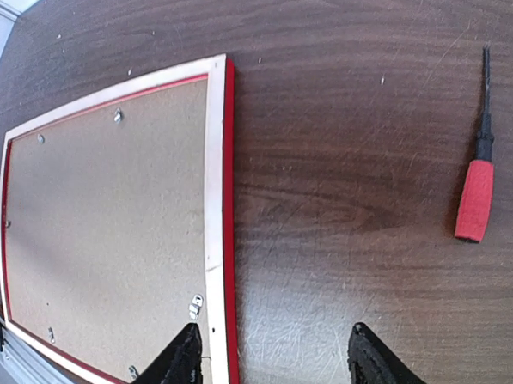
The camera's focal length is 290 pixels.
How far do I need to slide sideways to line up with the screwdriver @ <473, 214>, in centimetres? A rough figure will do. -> 13 cm right
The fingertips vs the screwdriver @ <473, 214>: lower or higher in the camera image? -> lower
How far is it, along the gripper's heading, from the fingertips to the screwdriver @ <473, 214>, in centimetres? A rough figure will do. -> 8 cm
